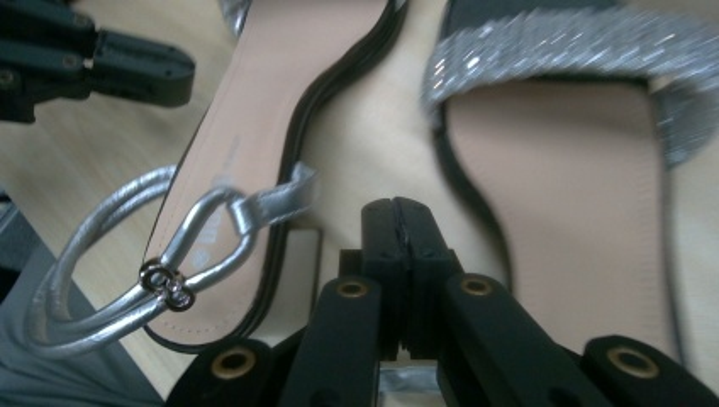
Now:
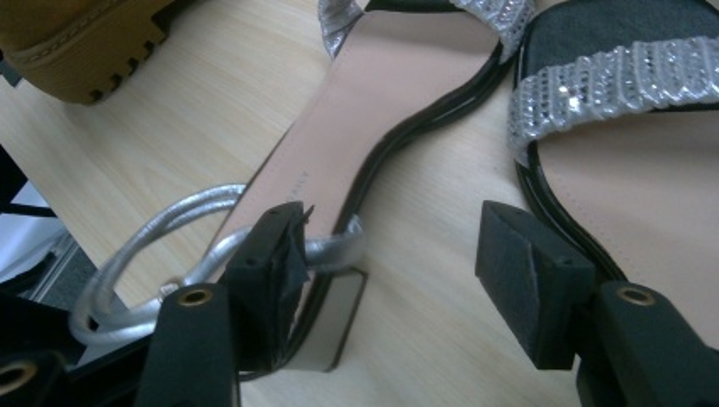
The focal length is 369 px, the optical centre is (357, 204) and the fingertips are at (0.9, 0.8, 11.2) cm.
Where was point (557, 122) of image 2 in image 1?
[456, 86]
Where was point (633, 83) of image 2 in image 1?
[522, 49]
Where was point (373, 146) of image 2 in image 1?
[296, 105]
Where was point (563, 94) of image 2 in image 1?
[464, 57]
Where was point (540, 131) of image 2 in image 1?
[441, 94]
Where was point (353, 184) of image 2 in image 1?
[286, 141]
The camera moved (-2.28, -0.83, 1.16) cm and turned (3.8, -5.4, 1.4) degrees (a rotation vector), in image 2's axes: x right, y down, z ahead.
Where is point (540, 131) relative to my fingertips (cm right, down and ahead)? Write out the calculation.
Same point in image 1: (441, 94)
Lens distortion: small
Corrected for the turn = (441, 94) rotated by (-3.8, 5.4, -1.4) degrees = (474, 115)
Disparity in x = 474 − 540 = -66 px
Pixels from centre = 474 − 357 = 117 px
Depth = (focal length × move right − pixels from centre × move ahead) / disparity = (369 × (-2.28) − 117 × 1.16) / (-66) = (-841.32 − 135.72) / (-66) = -977.04 / (-66) = 14.8 cm
Right of the camera = (x − centre x) × depth / focal length = (540 − 357) × 14.8 / 369 = 7.3 cm
Down from the camera = (y − centre y) × depth / focal length = (131 − 204) × 14.8 / 369 = -2.9 cm
Offset = (right, down, depth) − fingertips = (7.3, -2.9, 14.8) − (0.9, 0.8, 11.2) = (6.4, -3.7, 3.6) cm
Would the fingertips close on that exact spot? no
